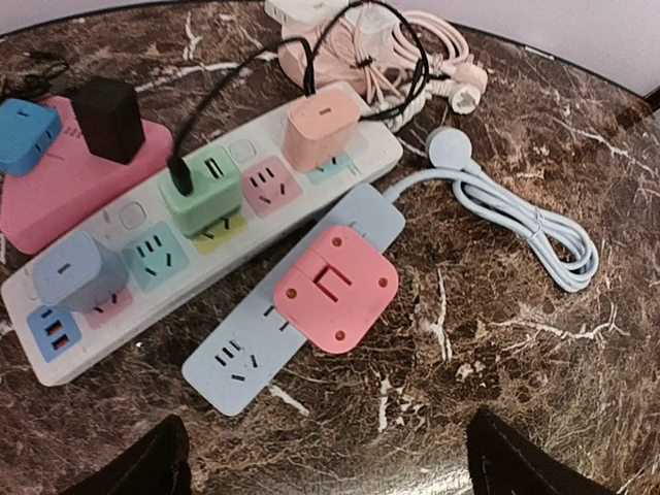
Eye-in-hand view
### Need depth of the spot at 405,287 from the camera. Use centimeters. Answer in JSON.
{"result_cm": 25.5}

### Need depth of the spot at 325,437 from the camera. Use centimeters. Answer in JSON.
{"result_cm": 21.8}

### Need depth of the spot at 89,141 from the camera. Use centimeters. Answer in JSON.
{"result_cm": 18.5}

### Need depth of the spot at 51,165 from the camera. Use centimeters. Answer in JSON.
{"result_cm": 18.5}

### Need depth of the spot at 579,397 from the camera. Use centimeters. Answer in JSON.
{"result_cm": 26.3}

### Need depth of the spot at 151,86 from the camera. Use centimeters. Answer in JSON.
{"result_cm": 25.6}

